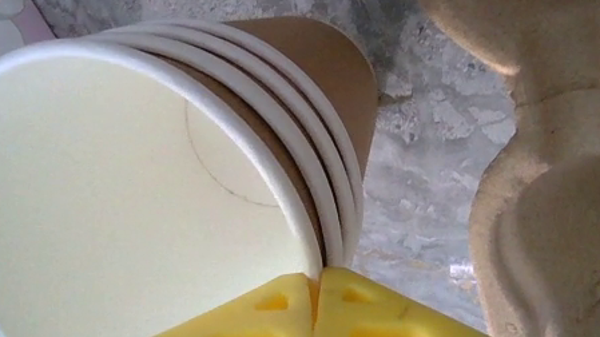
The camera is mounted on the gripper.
What's the approach-axis offset to the beige pulp carrier at pixel x=573, y=115 from the fingertips? [inches]
1.1
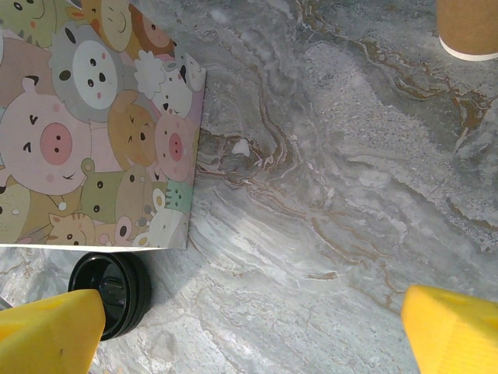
What's the approach-axis offset to the loose black lid at pixel x=109, y=292 from the fingertips? [inches]
7.0
